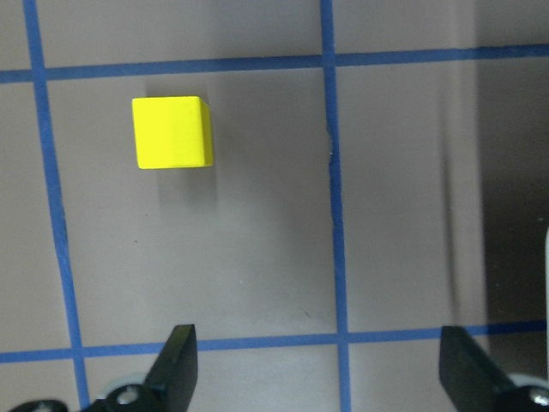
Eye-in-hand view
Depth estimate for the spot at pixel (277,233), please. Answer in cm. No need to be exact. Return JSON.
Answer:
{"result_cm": 36}
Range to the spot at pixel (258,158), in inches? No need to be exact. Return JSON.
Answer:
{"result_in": 14}
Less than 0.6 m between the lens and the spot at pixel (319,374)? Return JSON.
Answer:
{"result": true}
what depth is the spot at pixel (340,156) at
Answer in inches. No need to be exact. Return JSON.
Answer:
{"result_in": 14}
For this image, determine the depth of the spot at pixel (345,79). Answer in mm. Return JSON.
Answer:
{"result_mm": 345}
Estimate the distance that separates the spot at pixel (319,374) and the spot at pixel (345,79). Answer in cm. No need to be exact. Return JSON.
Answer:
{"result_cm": 27}
